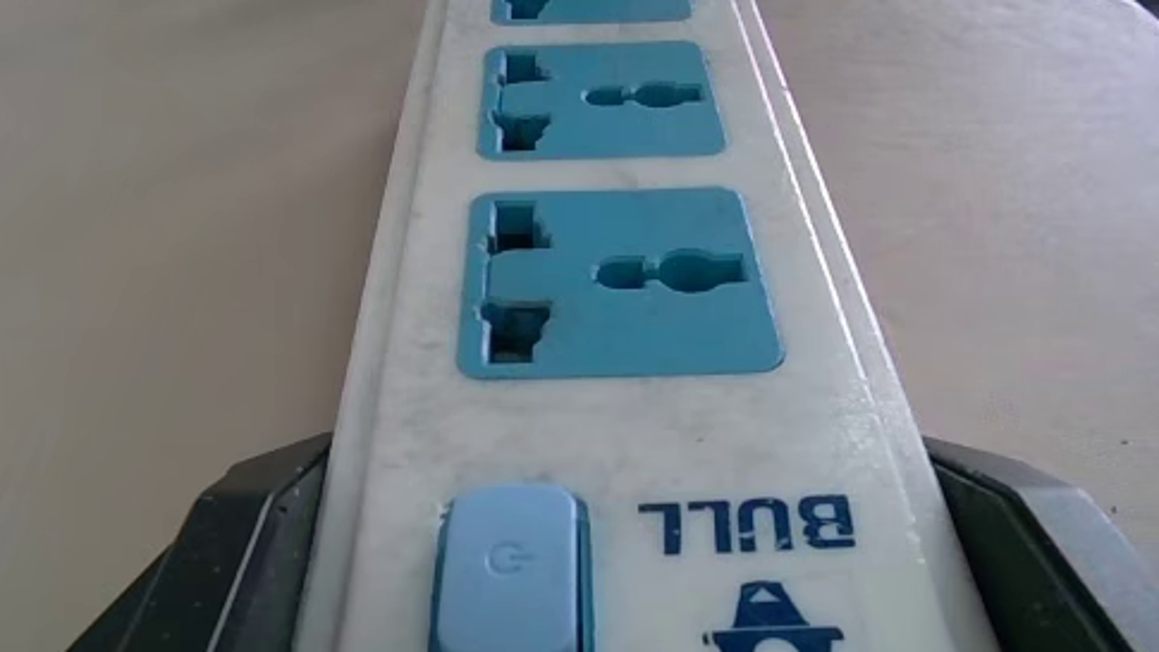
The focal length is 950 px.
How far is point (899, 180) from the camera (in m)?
0.17
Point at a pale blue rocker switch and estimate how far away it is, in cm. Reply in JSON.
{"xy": [510, 591], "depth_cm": 7.3}
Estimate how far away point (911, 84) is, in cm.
19.7
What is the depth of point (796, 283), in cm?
10.3
